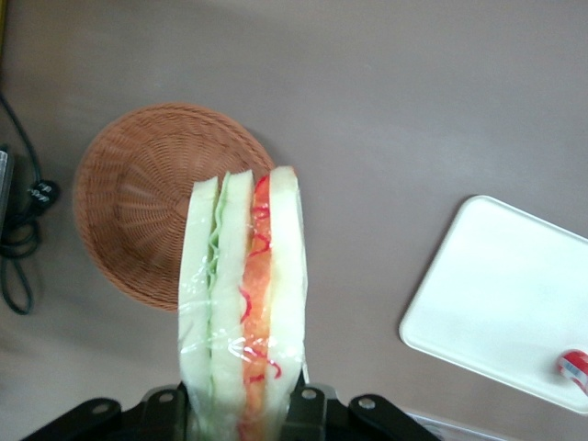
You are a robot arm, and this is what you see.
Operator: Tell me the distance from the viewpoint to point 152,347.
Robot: 59 cm.
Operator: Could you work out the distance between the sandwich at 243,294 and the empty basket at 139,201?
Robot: 45 cm.
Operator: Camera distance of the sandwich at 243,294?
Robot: 13 cm.
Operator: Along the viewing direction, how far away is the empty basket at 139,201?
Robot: 53 cm.
